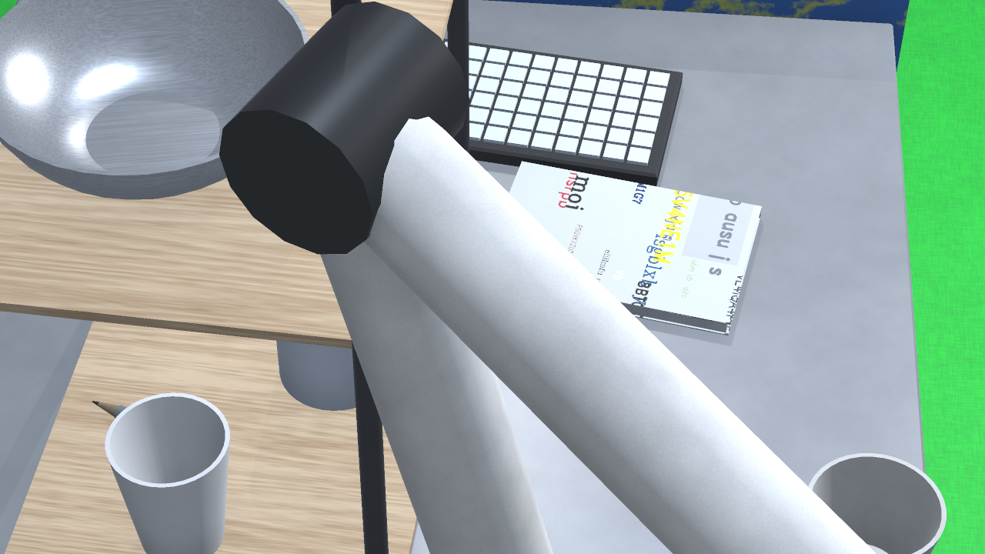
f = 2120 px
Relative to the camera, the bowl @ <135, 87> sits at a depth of 1.24 metres.
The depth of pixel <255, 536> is 1.40 metres.
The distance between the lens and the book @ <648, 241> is 1.59 metres.
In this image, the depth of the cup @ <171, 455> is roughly 1.39 metres.
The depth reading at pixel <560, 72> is 1.72 metres.
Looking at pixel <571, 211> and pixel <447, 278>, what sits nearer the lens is pixel <447, 278>.
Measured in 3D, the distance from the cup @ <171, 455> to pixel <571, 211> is 0.39 metres.
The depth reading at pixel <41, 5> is 1.22 metres.
